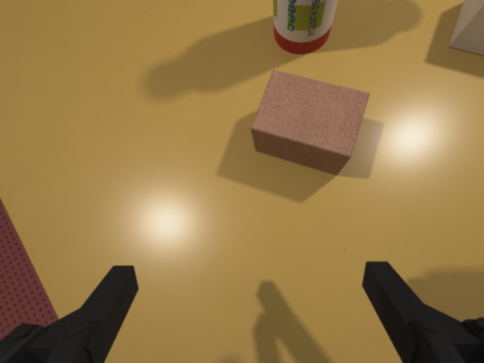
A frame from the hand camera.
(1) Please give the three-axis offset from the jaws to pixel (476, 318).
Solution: Right 149mm / down 77mm / forward 49mm
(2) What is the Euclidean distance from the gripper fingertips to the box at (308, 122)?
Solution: 112mm
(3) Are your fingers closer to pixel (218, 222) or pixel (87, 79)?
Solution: Pixel (218, 222)
